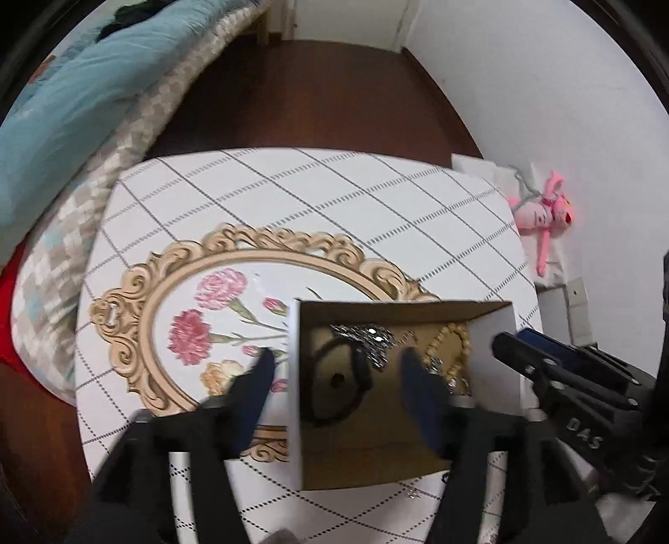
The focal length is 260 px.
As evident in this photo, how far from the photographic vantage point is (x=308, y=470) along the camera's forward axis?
0.144 meters

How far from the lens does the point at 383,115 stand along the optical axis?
1.012 meters

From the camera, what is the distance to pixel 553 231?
1.890 ft

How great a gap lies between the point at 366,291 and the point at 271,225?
11.2 centimetres

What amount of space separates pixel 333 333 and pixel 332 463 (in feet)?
0.358

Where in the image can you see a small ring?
(337, 380)

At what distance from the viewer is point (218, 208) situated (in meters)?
0.238

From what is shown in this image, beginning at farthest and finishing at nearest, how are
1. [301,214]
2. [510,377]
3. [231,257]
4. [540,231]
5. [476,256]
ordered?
1. [540,231]
2. [476,256]
3. [301,214]
4. [231,257]
5. [510,377]

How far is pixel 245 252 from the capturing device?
228 mm

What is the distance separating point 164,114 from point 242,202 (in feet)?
1.134

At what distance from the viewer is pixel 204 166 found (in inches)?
9.93

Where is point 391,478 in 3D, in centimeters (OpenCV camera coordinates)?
(3.5, 12.4, 12.7)

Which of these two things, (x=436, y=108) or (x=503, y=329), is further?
(x=436, y=108)

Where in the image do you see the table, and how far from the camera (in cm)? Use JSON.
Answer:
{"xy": [335, 201], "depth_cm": 26.2}

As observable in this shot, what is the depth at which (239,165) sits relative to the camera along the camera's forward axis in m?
0.259

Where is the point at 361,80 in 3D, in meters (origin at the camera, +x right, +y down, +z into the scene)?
(0.138, -1.145, 1.110)

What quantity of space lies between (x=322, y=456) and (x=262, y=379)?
129mm

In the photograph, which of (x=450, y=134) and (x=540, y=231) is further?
(x=450, y=134)

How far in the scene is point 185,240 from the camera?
0.222 meters

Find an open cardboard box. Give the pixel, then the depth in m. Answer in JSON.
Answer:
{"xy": [295, 398], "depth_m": 0.132}

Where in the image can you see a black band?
(360,373)

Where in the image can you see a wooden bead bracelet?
(454, 335)

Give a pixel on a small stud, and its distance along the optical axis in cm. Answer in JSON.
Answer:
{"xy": [413, 495], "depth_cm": 17.8}
